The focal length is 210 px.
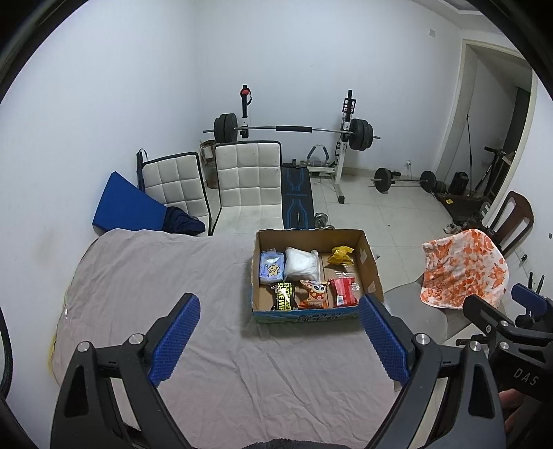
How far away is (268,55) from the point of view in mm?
1520

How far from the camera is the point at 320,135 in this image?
2.125 meters

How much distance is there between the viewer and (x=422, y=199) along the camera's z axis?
2.263 m

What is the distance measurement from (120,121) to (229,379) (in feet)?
4.186

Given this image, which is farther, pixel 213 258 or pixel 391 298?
pixel 391 298

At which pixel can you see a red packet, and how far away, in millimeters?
(343,292), 582 millimeters

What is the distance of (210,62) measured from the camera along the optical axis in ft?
4.997

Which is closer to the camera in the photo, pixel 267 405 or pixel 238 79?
pixel 267 405

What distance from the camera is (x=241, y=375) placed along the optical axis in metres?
0.449

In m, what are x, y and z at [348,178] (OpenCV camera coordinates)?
(0.884, -0.705, 2.480)

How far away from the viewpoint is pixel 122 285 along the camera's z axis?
1.980 ft

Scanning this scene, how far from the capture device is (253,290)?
0.519m

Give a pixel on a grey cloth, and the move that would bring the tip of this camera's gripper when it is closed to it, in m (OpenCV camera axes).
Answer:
(156, 276), offset (-0.424, 0.112, 0.513)

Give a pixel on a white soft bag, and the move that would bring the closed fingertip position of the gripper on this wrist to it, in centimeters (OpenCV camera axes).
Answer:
(302, 264), offset (7.4, 5.4, 49.0)

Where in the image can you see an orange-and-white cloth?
(465,269)

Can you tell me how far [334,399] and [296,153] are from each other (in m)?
2.319

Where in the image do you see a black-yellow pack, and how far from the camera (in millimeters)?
[285,296], 583 millimeters

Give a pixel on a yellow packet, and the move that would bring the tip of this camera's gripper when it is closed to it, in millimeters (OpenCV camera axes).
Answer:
(340,256), offset (197, 32, 511)

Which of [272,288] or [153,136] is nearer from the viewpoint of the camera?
[272,288]

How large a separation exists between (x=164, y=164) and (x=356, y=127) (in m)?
1.662

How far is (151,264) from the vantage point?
678 millimetres

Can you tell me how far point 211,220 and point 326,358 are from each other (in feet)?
3.590

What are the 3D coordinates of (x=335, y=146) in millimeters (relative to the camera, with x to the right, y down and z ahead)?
(657, -995, 2206)
